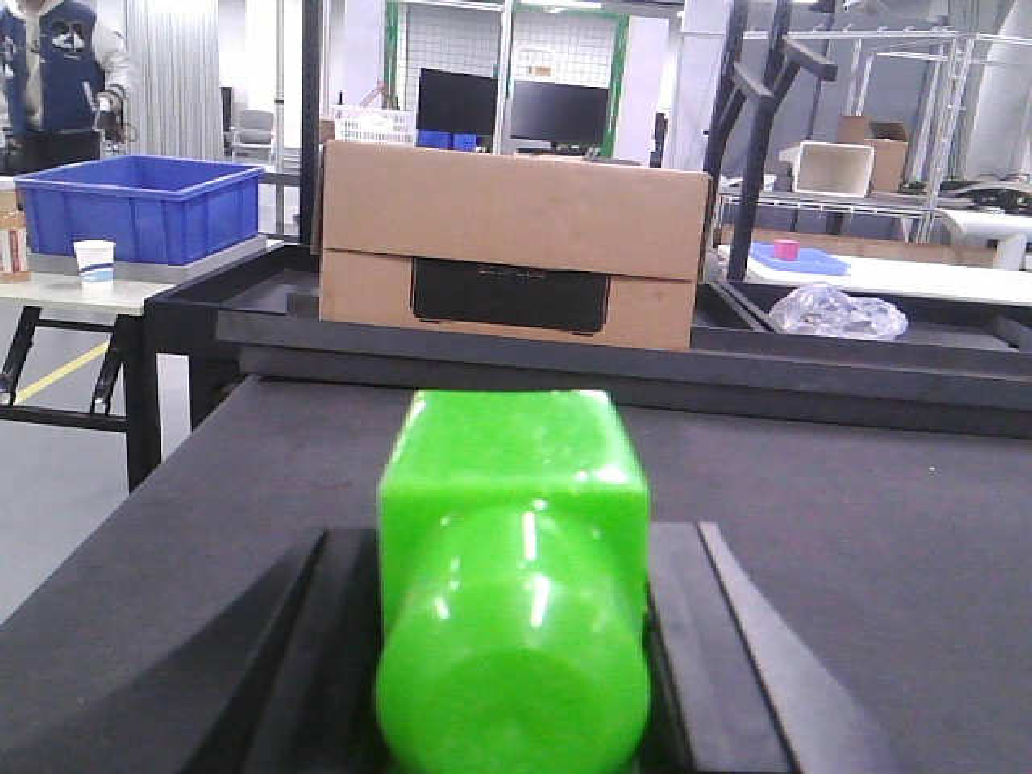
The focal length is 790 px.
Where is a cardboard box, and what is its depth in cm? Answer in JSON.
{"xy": [513, 242], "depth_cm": 93.7}
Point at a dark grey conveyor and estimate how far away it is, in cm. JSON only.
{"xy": [839, 516], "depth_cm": 75.2}
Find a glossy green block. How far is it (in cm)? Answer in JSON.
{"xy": [513, 565], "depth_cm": 8.2}
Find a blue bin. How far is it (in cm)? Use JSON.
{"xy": [137, 208], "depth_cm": 142.5}
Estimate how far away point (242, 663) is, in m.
0.08
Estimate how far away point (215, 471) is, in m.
0.74
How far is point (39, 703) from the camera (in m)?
0.46
